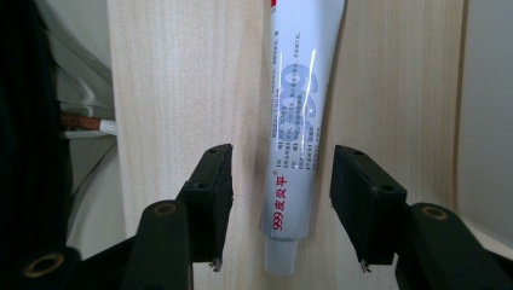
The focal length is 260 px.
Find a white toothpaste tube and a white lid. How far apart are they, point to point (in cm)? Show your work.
White toothpaste tube: at (305, 19), depth ≈ 11.0 cm
White lid: at (280, 249), depth ≈ 11.2 cm
Gap in the image plane ≈ 9.8 cm
Depth gap = 11.2 - 11.0 = 0.2 cm
Distance = √(gap in the image plane² + depth gap²) = √(9.8² + 0.2²) = 9.8 cm
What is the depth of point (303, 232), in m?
0.11
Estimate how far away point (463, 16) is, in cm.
11.5
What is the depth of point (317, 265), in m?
0.13
